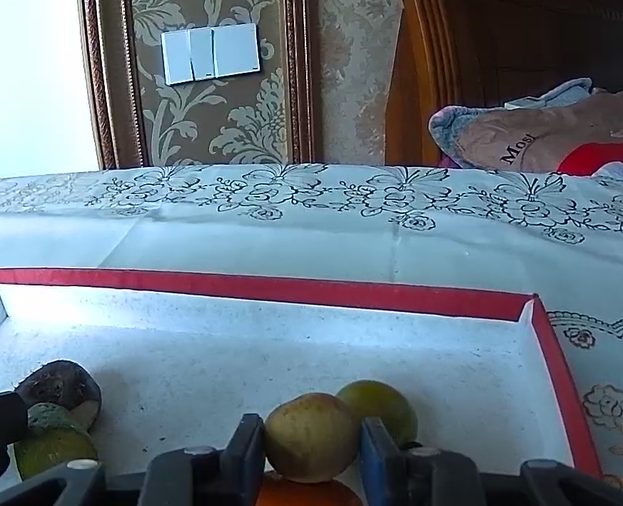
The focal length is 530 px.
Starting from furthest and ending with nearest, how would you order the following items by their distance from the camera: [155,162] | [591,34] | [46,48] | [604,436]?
[591,34] > [155,162] > [46,48] > [604,436]

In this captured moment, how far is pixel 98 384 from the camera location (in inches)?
9.59

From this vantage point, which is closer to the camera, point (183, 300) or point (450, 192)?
point (183, 300)

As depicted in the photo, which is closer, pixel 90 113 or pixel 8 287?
pixel 8 287

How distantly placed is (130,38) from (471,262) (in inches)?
26.25

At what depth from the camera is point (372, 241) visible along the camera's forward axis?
380 mm

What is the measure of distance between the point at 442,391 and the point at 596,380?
0.084 metres

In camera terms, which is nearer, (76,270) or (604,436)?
(604,436)

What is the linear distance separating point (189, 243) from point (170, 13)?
573 millimetres

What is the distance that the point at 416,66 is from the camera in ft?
3.492

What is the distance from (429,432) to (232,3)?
2.727ft

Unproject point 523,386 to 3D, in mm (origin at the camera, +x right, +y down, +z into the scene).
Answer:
(100, 61, 231)

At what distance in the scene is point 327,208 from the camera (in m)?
0.442

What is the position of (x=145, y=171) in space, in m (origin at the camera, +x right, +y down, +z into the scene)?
(-0.180, -0.091, 0.557)

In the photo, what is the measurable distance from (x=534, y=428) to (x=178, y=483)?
17.9 centimetres

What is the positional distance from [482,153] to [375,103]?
1.011 ft

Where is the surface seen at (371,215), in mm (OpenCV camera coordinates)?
(48, -30, 425)

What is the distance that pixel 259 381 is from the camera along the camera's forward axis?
24.4 cm

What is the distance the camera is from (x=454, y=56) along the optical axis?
3.498 feet

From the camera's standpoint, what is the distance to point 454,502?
0.074 m

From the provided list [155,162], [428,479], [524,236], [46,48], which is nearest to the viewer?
[428,479]

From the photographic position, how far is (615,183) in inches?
19.55

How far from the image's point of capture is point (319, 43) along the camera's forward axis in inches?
40.29
